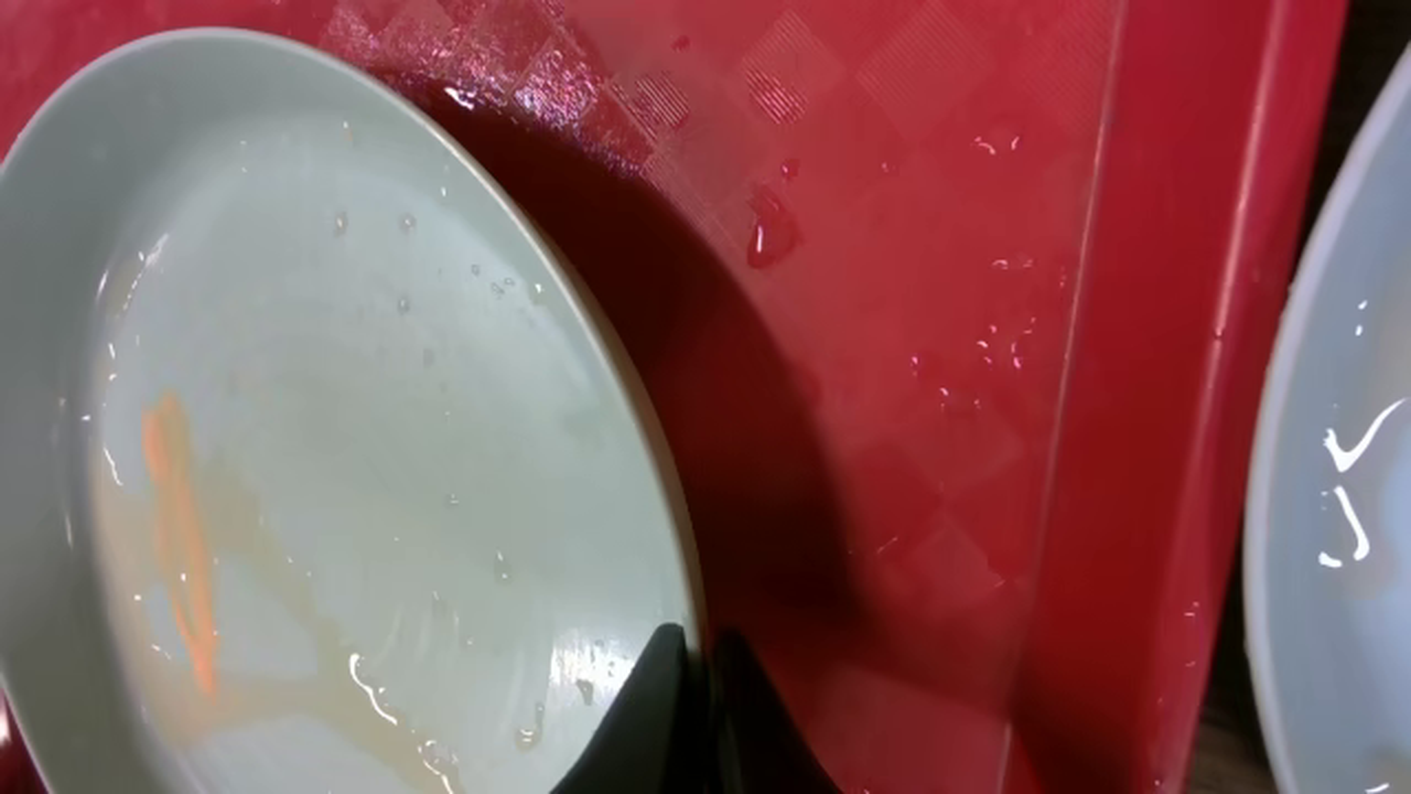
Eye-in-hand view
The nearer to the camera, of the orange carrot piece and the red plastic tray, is the red plastic tray.
